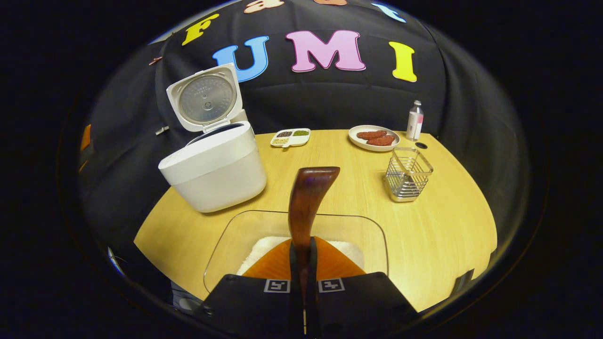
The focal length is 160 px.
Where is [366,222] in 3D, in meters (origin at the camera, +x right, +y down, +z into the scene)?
(0.128, 0.113, 0.268)

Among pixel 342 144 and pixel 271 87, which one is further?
pixel 271 87

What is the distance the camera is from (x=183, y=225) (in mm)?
302

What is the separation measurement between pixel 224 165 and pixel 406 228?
0.39 metres

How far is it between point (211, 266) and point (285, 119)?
77.8 cm

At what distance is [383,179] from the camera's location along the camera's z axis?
36.1cm

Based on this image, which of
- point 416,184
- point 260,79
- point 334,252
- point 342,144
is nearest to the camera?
point 334,252

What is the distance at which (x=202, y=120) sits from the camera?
408mm

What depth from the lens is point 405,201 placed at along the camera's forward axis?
0.28 metres

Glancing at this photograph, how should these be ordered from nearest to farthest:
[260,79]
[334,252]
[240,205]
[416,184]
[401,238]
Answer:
[334,252] < [401,238] < [416,184] < [240,205] < [260,79]

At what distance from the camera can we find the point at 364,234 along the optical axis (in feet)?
0.81

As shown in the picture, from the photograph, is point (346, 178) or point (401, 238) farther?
point (346, 178)

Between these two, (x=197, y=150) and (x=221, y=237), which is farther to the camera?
(x=221, y=237)

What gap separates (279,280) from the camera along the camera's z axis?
0.216 feet

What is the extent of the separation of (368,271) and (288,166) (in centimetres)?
37.9

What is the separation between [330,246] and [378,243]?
0.560 feet

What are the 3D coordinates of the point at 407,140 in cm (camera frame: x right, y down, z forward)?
(44.3, -15.8, 51.6)

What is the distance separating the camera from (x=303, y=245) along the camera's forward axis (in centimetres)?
11.4

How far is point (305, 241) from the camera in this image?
11.3 cm

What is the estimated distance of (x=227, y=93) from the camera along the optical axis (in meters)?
0.38

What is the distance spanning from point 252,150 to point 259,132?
0.58m

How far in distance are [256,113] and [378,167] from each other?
2.228ft

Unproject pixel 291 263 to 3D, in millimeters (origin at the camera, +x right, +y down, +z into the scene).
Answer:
(-8, 75, 91)
